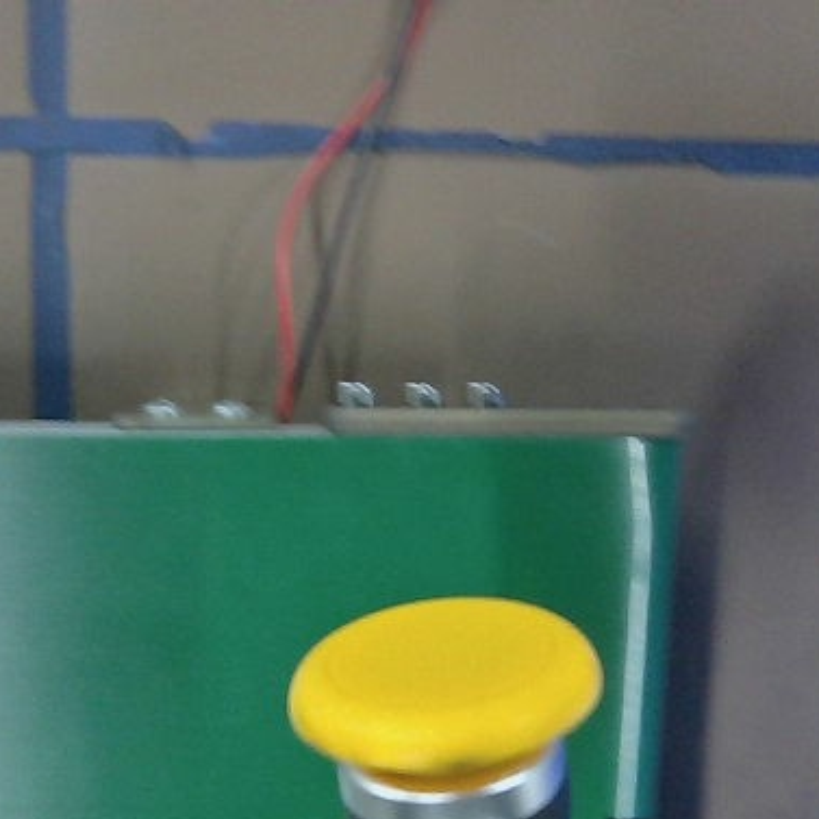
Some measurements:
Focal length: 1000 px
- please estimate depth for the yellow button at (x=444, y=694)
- Its depth is about 130 millimetres.
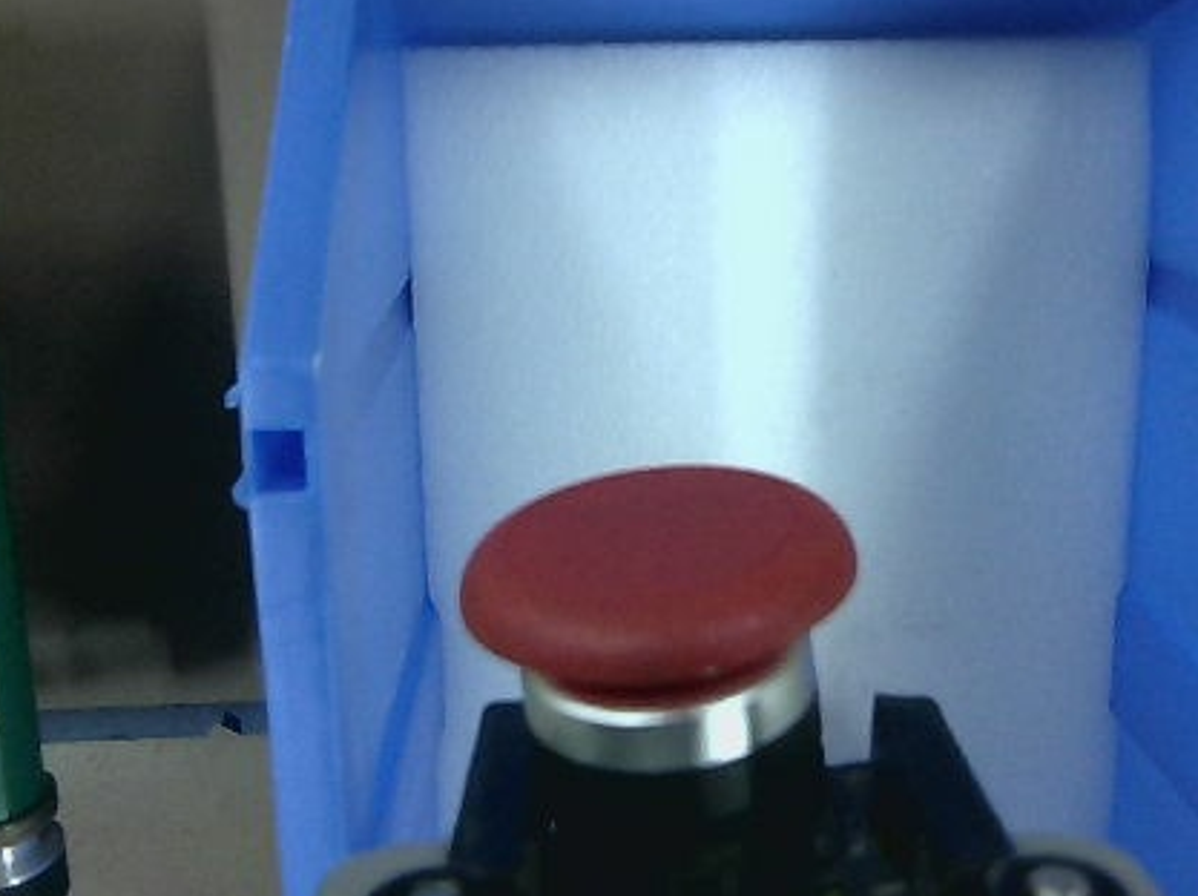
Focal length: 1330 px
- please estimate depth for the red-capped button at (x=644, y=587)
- Its depth is about 136 millimetres.
